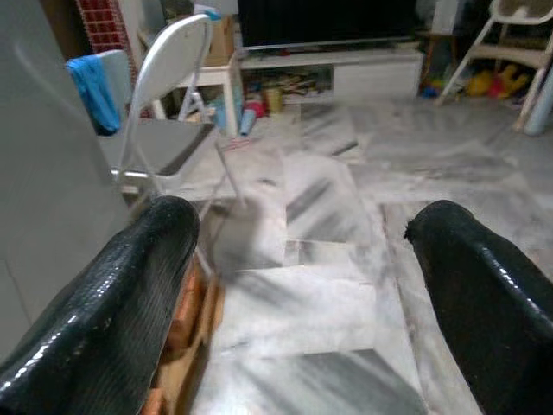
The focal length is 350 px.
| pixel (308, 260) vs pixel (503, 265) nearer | pixel (503, 265) |
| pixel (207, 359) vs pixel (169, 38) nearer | pixel (169, 38) |
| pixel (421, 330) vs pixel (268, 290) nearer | pixel (421, 330) |
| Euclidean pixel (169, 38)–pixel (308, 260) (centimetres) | 77 |
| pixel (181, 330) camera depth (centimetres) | 90 |
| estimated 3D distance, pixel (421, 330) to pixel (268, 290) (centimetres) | 45 |
